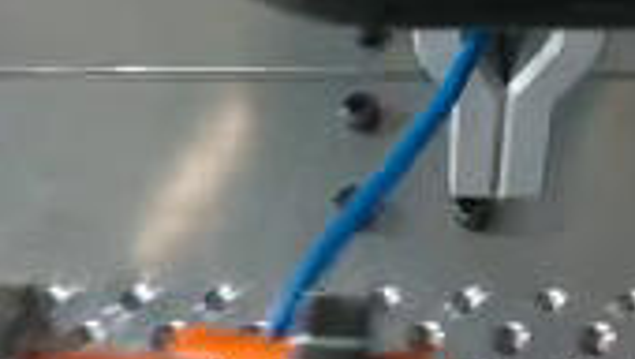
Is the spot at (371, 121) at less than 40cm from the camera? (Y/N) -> Y
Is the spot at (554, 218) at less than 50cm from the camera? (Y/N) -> Y
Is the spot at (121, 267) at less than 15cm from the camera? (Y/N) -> N
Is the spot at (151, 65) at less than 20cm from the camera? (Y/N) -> N
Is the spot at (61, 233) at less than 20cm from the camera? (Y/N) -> N
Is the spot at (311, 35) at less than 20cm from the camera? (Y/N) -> N
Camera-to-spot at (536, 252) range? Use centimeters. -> 27.8cm
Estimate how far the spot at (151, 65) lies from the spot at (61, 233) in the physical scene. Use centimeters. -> 5.6cm
